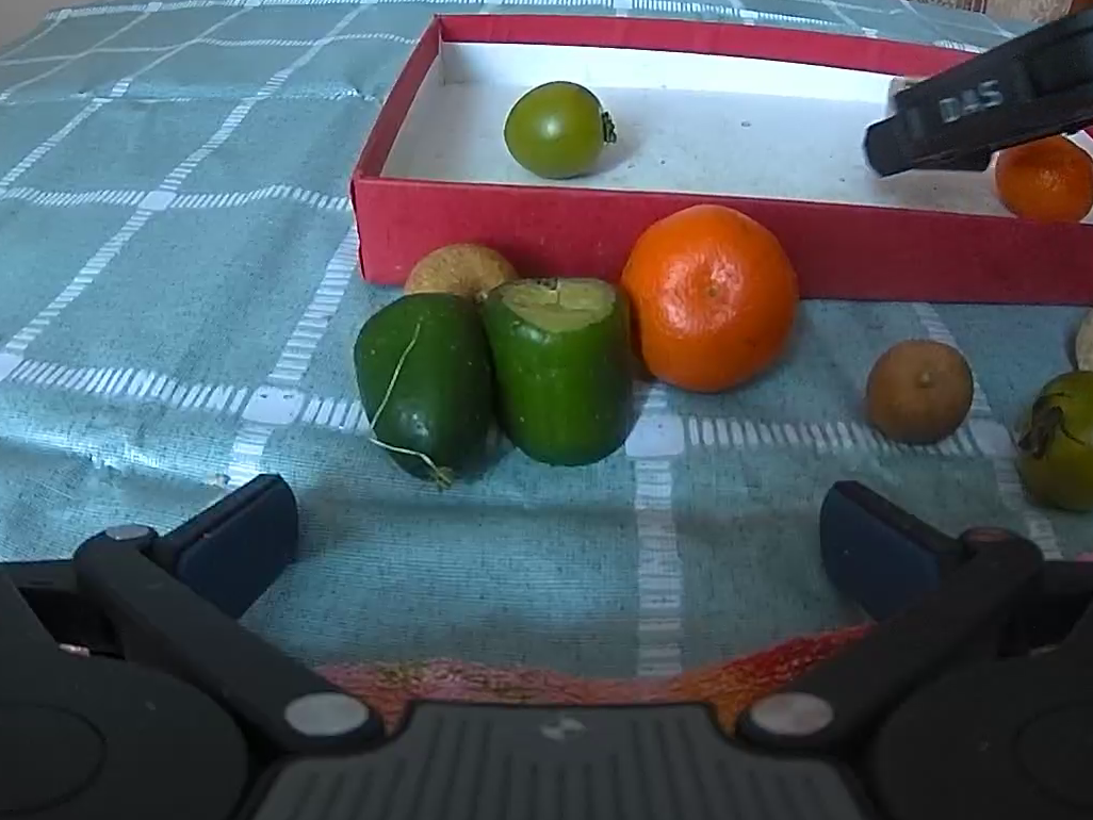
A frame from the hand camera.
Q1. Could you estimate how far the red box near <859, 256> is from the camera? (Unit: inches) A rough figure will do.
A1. 9

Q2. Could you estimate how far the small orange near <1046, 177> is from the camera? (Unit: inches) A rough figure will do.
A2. 11

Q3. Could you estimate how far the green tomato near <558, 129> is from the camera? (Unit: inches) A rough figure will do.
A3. 10

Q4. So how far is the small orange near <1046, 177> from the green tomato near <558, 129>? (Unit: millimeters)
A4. 191

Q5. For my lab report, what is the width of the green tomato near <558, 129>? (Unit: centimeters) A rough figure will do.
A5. 4

